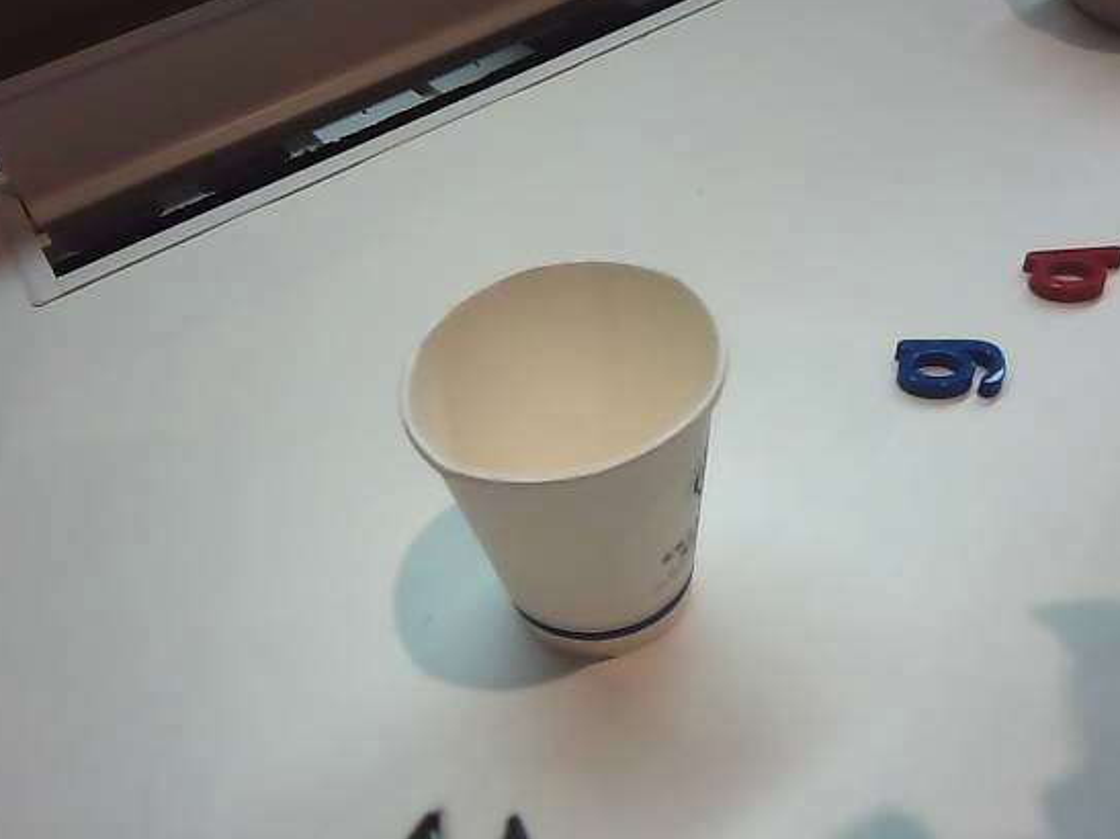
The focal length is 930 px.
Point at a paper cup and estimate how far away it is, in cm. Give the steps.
Location: (557, 398)
Edges: (500, 281), (689, 583)
Apparent span = √((689 − 500)² + (583 − 281)²) = 356 px
Physical span ≈ 9.1 cm
Depth = focal length × physical span / apparent span = 930 × 9.1 / 356 = 23.8 cm
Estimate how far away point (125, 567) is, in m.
0.299
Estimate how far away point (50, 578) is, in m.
0.302
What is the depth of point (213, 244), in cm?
42.4
